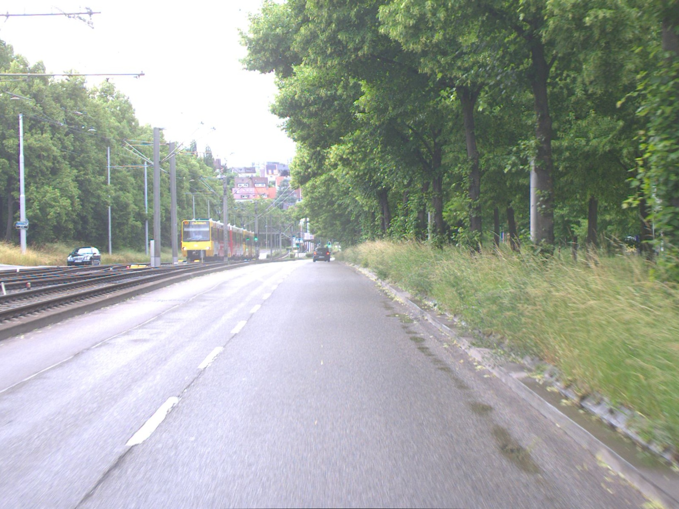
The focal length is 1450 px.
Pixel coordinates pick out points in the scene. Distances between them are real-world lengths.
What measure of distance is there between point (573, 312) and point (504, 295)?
18.9 feet

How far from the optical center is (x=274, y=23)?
3380 cm

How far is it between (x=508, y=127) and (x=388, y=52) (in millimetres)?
4252

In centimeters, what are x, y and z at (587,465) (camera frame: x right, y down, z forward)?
(162, 137, 953)

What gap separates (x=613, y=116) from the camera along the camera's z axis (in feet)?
117

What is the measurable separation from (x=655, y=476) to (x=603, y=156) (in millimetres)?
33693

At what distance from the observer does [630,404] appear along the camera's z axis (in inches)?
432

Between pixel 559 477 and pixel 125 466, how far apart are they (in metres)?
2.73

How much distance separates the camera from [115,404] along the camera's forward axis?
12574 millimetres

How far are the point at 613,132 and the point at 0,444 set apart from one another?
33.1 meters

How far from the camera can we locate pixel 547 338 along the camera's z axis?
15.1 meters

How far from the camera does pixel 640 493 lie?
842cm

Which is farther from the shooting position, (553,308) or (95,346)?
(95,346)

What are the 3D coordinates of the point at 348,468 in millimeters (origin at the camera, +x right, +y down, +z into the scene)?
(57, 1344, 9188)

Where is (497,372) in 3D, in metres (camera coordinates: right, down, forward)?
(1.68, 1.26, 15.55)

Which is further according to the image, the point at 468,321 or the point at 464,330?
the point at 468,321

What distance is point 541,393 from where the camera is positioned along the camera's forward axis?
1285 cm

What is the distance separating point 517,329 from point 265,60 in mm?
18170

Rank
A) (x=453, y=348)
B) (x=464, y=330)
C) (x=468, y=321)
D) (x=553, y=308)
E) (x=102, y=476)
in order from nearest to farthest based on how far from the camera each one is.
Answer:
1. (x=102, y=476)
2. (x=553, y=308)
3. (x=453, y=348)
4. (x=464, y=330)
5. (x=468, y=321)

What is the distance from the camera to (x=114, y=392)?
13.3 metres

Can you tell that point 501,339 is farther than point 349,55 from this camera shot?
No

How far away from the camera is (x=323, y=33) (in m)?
33.0

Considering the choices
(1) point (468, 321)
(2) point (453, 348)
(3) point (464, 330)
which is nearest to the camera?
(2) point (453, 348)
